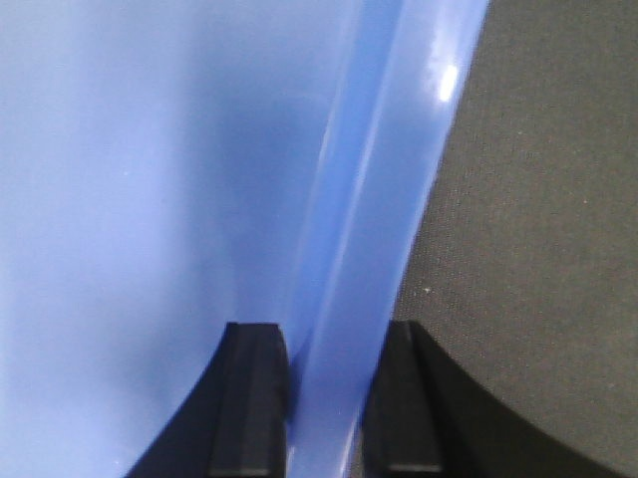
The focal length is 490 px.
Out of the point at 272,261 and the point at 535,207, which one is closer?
the point at 272,261

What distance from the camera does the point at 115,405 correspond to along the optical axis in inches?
6.03

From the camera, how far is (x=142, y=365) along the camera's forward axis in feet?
0.50

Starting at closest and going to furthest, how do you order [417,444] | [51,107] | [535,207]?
1. [417,444]
2. [51,107]
3. [535,207]

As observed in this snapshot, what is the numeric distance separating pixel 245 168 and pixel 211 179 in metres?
0.01

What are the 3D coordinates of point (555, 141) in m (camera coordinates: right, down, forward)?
(0.129, -0.043, 0.265)

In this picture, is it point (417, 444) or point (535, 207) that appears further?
point (535, 207)

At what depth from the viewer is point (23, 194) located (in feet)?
0.45

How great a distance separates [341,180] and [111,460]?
0.12 metres

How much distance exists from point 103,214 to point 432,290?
19.2cm

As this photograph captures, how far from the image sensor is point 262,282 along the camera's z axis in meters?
0.15

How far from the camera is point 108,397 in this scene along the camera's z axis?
153 mm

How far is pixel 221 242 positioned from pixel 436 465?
0.306ft

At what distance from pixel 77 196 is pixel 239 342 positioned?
0.241ft

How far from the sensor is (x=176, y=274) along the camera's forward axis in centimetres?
14.7

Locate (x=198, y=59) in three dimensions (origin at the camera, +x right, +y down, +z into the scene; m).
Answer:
(-0.033, -0.045, 0.135)

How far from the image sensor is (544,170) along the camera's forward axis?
26.4 cm

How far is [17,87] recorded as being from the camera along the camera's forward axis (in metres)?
0.13

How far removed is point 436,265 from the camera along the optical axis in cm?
27.0

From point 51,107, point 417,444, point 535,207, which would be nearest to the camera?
point 417,444

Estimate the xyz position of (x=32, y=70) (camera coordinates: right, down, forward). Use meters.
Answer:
(-0.076, -0.040, 0.131)

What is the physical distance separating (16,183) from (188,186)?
4.7cm

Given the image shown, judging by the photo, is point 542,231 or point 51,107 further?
point 542,231
